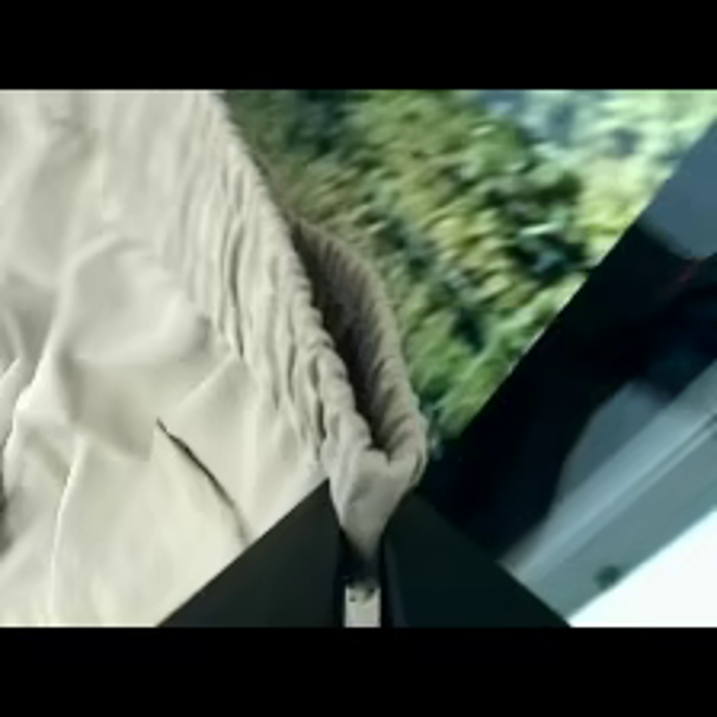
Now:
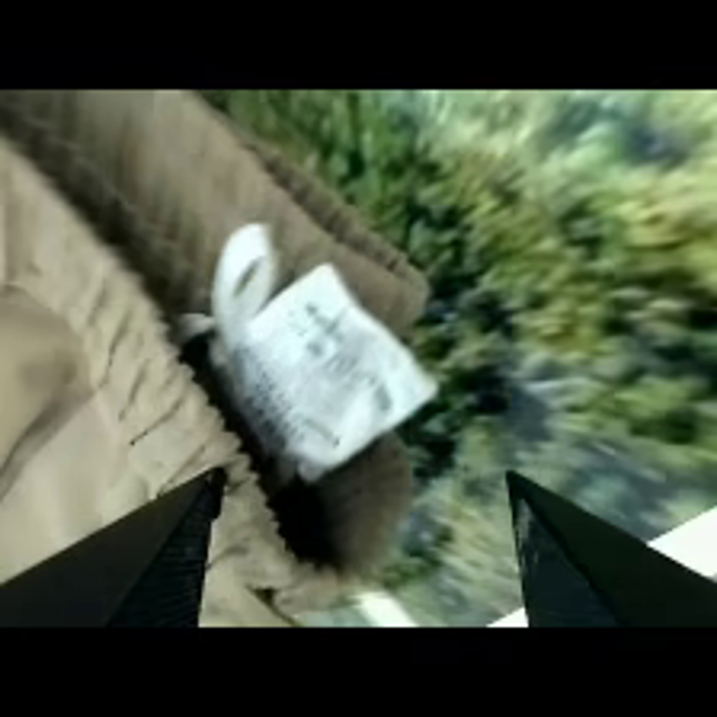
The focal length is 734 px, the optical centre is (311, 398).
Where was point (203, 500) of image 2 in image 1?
on the gripper
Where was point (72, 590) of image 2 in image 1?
on the gripper
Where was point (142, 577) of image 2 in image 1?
on the gripper
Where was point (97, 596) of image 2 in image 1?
on the gripper
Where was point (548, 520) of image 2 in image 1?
on the gripper
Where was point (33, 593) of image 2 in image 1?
on the gripper
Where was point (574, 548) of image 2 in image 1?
on the gripper
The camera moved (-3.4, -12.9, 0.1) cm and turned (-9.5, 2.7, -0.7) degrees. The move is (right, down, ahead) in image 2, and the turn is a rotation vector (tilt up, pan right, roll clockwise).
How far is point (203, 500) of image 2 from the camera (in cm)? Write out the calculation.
In image 1: it moves with the camera, so can't triangulate
Depth: about 16.4 cm
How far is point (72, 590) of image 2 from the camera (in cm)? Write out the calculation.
In image 1: it moves with the camera, so can't triangulate
Depth: about 11.2 cm
